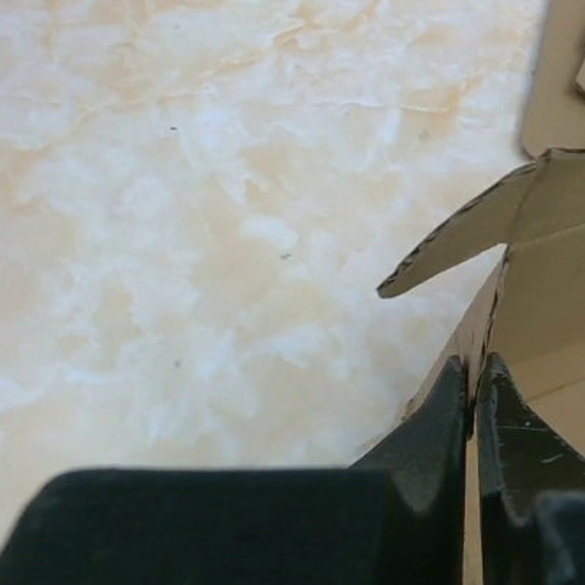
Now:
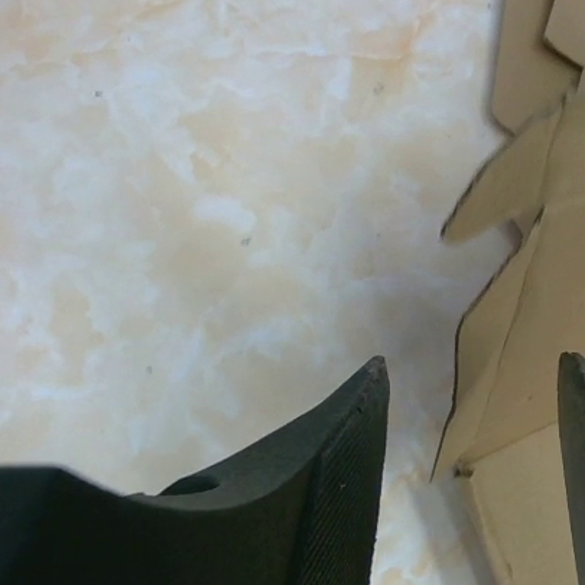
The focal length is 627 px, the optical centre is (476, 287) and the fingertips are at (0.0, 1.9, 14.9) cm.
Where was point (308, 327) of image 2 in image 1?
[334, 338]
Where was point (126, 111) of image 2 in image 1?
[195, 143]
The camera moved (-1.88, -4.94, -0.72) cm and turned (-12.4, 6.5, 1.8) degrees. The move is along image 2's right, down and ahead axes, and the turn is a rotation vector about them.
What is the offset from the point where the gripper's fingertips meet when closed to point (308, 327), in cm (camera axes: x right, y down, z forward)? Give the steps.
Match in image 1: (334, 338)
Lens distortion: small
Corrected for the turn = (334, 338) rotated by (12.4, -6.5, -1.8) degrees = (255, 207)
Disparity in y = 207 - 327 = -120 px
Pixels from centre = 207 - 287 = -80 px
Depth = (focal length · move down - pixels from centre · move ahead) / disparity = (627 · (-4.94) - (-80) · (-0.72)) / (-120) = (-3097.38 - 57.6) / (-120) = -3154.98 / (-120) = 26.3 cm
Right of the camera = (x - centre x) · depth / focal length = (308 - 476) · 26.3 / 627 = -7.0 cm
Down from the camera = (y - centre y) · depth / focal length = (327 - 287) · 26.3 / 627 = 1.7 cm
From the fingertips = (right, down, depth) - fingertips = (-7.0, 1.7, 26.3) - (0.0, 1.9, 14.9) = (-7.0, -0.2, 11.4) cm
Would the fingertips close on that exact spot? no
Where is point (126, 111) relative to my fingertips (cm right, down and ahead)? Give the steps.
Match in image 1: (195, 143)
Lens distortion: small
Corrected for the turn = (195, 143) rotated by (12.4, -6.5, -1.8) degrees = (70, -13)
Disparity in y = -13 - 111 = -124 px
Pixels from centre = -13 - 287 = -300 px
Depth = (focal length · move down - pixels from centre · move ahead) / disparity = (627 · (-4.94) - (-300) · (-0.72)) / (-124) = (-3097.38 - 216) / (-124) = -3313.38 / (-124) = 26.7 cm
Right of the camera ≈ -15.1 cm
Down from the camera ≈ -7.6 cm
From the fingertips = (right, down, depth) - fingertips = (-15.1, -7.6, 26.7) - (0.0, 1.9, 14.9) = (-15.1, -9.5, 11.8) cm
Would the fingertips close on that exact spot? no
